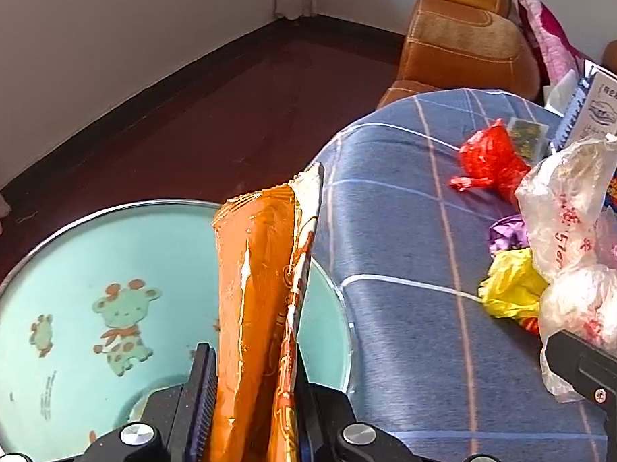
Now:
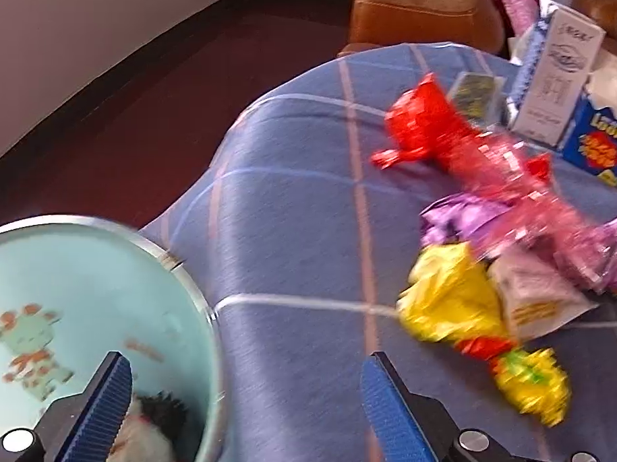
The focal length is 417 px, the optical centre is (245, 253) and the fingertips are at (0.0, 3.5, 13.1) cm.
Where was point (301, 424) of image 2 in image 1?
[418, 371]
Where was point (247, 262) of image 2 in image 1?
[365, 251]
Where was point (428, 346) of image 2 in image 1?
[501, 322]
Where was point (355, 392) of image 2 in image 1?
[455, 350]
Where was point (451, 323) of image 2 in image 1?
[518, 305]
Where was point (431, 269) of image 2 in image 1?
[505, 265]
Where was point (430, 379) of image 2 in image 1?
[502, 348]
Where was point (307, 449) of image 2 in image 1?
[422, 390]
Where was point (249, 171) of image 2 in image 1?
[356, 182]
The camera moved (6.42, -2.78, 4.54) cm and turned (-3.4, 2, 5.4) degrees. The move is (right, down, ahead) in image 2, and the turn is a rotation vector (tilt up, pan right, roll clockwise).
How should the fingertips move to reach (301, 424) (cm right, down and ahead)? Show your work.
In image 1: (418, 371)
Lens distortion: too large to triangulate
Depth: about 15.6 cm
Right of the camera: about 2.2 cm
Down from the camera: about 6.8 cm
Offset = (right, down, depth) - fingertips = (2.2, 6.8, 15.6) - (0.0, 3.5, 13.1) = (2.2, 3.3, 2.5) cm
Would the fingertips close on that exact spot? no
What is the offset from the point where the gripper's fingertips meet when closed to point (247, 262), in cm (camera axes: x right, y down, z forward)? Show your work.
In image 1: (365, 251)
Lens distortion: small
Without the rotation = (365, 251) rotated by (3.4, -2, -5.4) degrees = (348, 216)
Shift in x = 348 - 247 = 101 px
Pixels from centre = 348 - 245 = 103 px
Depth = (focal length * move right - pixels from centre * move ahead) / shift = (417 * 6.42 - 103 * 4.54) / 101 = (2677.14 - 467.62) / 101 = 2209.52 / 101 = 21.9 cm
Right of the camera = (x - centre x) * depth / focal length = (247 - 245) * 21.9 / 417 = 0.1 cm
Down from the camera = (y - centre y) * depth / focal length = (262 - 253) * 21.9 / 417 = 0.5 cm
Offset = (right, down, depth) - fingertips = (0.1, 0.5, 21.9) - (0.0, 3.5, 13.1) = (0.1, -3.0, 8.8) cm
Would the fingertips close on that exact spot? no
